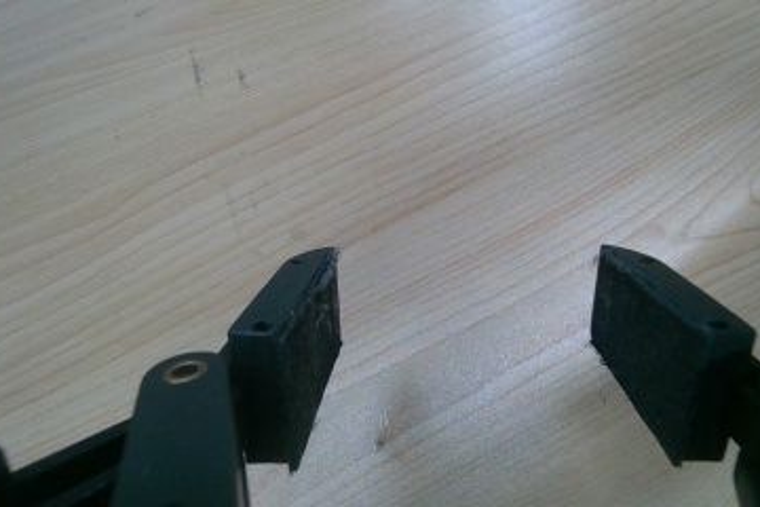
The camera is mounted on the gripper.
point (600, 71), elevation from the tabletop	0.00 metres
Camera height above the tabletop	0.14 metres
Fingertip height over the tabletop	0.04 metres
